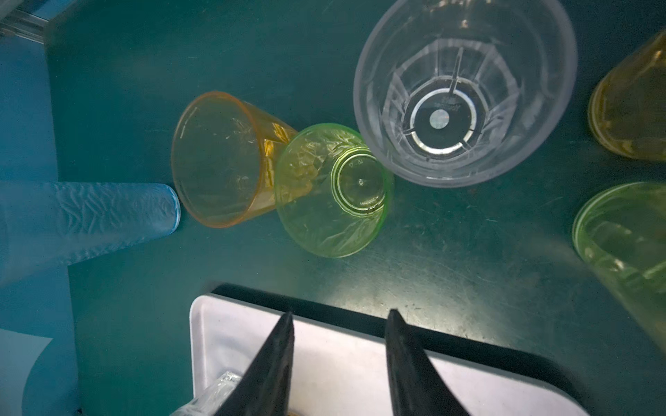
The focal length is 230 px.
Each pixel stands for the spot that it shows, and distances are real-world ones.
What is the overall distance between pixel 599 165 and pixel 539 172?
0.099 feet

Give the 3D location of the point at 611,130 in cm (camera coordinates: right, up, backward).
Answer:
(16.4, 3.3, -13.7)

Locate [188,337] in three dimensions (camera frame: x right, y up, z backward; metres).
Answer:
(-0.199, -0.187, -0.319)

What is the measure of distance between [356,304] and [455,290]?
85 mm

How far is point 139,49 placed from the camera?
323 mm

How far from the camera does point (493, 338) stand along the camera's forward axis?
0.175 m

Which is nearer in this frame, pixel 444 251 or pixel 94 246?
pixel 444 251

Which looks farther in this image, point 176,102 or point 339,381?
point 176,102

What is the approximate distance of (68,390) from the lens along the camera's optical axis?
0.473 meters

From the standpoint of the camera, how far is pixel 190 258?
1.007ft

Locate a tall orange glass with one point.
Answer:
[630, 108]

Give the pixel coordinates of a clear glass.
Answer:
(465,91)

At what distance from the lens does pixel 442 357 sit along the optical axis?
185mm

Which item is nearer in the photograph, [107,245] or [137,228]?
[107,245]

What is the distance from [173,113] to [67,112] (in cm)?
29.3

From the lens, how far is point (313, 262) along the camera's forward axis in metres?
0.232

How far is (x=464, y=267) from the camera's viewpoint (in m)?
0.180

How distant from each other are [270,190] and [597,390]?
0.806 feet

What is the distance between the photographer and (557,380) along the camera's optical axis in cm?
16.1
